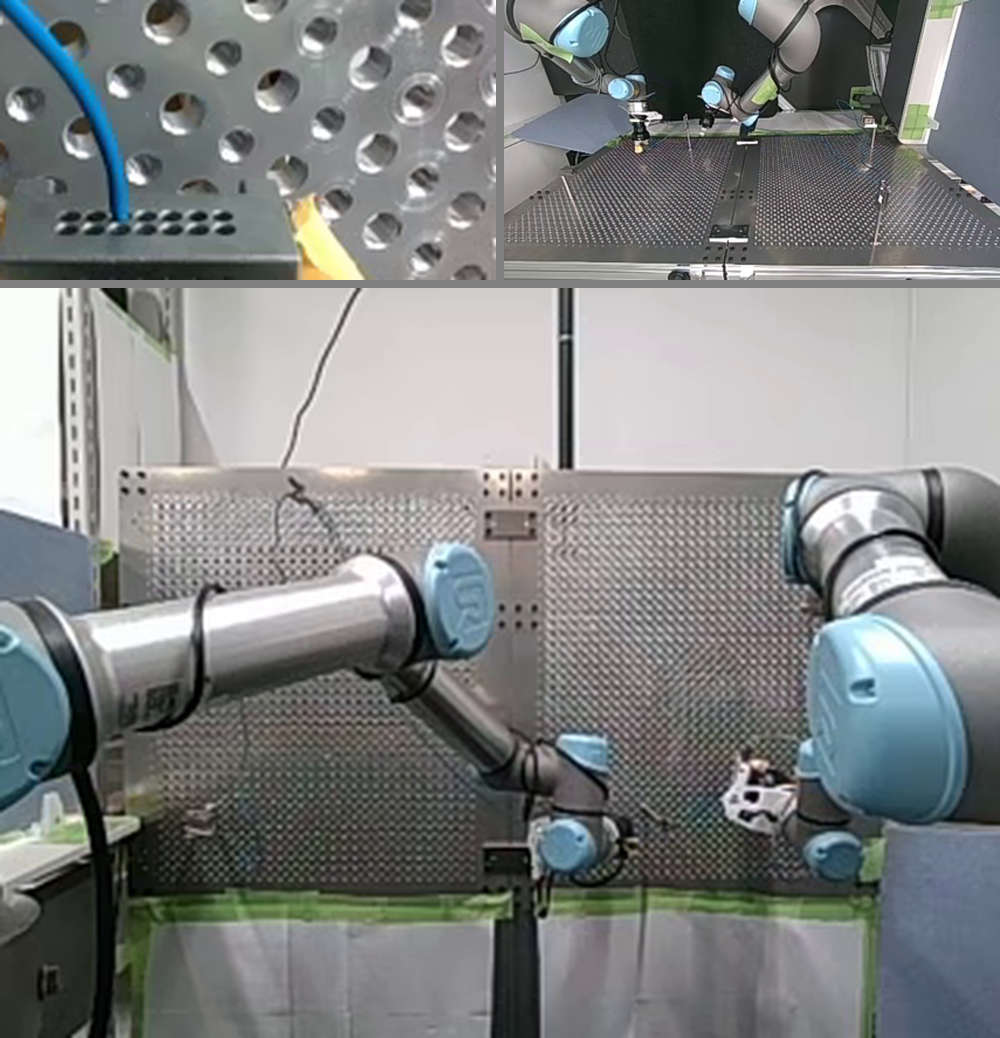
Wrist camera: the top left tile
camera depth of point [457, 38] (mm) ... 190
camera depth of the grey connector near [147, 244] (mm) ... 121
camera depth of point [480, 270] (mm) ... 211
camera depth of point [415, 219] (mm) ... 199
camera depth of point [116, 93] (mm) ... 165
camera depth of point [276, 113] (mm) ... 177
